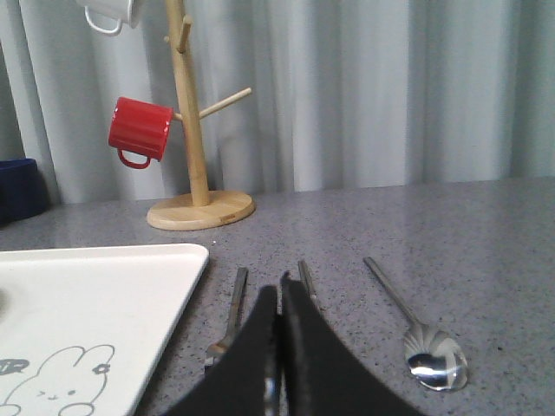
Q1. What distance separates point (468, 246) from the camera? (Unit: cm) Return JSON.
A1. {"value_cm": 43.9}

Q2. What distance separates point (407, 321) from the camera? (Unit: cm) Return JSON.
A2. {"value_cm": 32.2}

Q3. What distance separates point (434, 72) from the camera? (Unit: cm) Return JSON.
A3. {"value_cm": 63.6}

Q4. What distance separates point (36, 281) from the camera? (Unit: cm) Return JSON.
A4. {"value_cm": 42.3}

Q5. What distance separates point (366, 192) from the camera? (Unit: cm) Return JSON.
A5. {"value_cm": 65.1}

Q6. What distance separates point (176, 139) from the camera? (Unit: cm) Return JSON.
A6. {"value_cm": 68.1}

